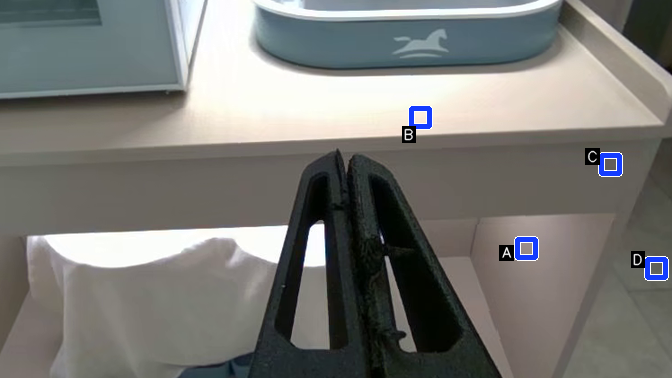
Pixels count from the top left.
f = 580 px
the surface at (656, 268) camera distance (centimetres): 165
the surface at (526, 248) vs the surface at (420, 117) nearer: surface at (420, 117)
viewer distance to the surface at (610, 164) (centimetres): 55
